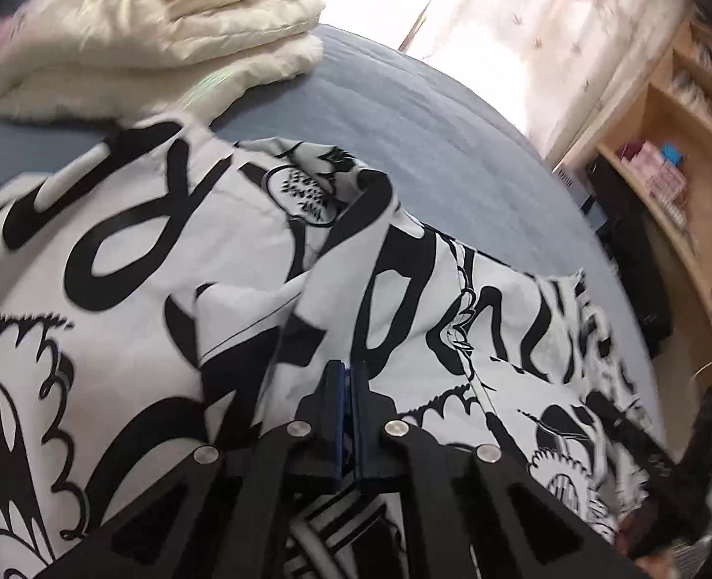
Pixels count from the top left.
Measured in 3D, the distance from point [487, 301] to point [516, 116] is 1453 mm.
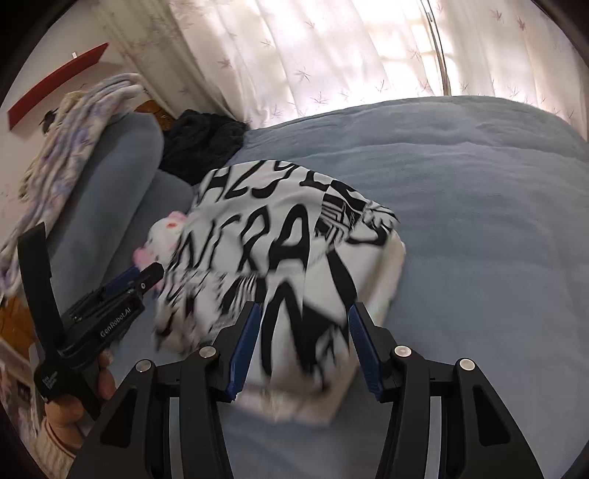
Measured in 3D, the distance from point [183, 193] to point [317, 436] is 906 mm.
